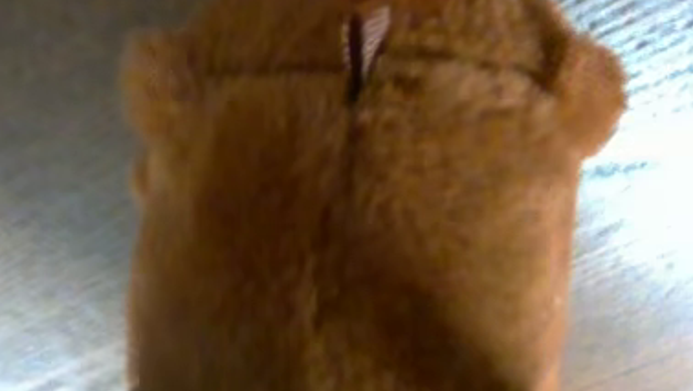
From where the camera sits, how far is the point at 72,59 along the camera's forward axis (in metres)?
0.123

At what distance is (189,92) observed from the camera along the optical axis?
86mm

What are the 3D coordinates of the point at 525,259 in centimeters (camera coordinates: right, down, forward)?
(2.3, 0.8, 8.0)

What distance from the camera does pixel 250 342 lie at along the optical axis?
0.077 metres

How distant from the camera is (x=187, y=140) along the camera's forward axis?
0.279ft

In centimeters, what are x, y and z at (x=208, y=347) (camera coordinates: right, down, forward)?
(-1.9, 2.0, 7.9)

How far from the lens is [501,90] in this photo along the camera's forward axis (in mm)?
81

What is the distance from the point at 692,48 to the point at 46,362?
18.8 centimetres

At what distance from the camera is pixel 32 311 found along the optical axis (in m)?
0.158

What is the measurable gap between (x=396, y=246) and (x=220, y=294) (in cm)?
2.4

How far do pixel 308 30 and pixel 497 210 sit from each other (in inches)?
1.40

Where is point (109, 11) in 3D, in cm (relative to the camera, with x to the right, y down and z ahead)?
(-4.9, -3.8, 11.9)

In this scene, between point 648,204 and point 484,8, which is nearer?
point 484,8

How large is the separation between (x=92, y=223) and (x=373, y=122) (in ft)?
0.318

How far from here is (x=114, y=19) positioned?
120mm

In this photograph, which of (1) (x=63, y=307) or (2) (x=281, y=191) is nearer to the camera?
(2) (x=281, y=191)

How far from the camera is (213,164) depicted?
8.2 cm

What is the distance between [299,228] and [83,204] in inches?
3.45

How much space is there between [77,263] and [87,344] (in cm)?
3.0

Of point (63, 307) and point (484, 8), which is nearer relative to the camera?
point (484, 8)

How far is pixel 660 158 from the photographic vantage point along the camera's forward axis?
0.153m
